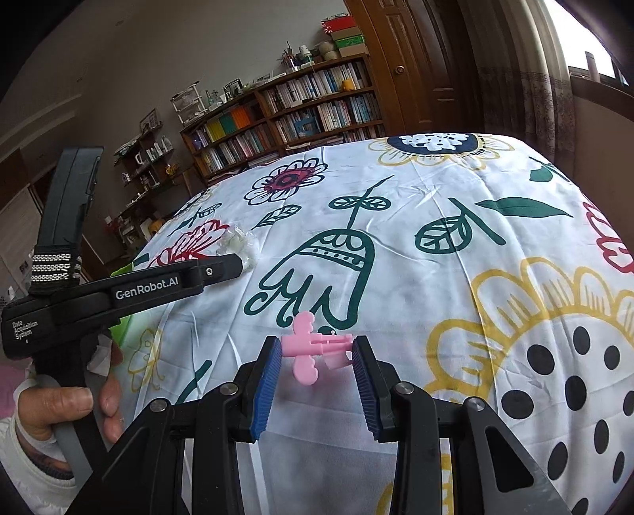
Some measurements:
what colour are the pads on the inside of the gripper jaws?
The visible inner pads are blue.
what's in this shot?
A black gripper is closing around a small pink plastic object above a flower-patterned cloth, with a hand on another black tool at left and a bookcase and wooden door behind.
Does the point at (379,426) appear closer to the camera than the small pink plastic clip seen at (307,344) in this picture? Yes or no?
yes
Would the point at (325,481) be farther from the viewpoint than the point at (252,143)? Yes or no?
no
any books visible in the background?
Yes, on the shelves.
